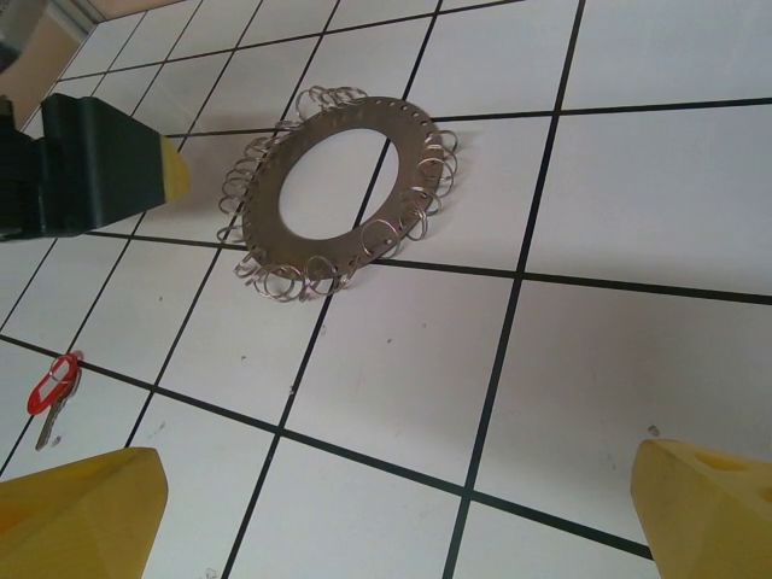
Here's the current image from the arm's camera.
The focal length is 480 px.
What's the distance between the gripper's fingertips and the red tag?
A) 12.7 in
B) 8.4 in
A
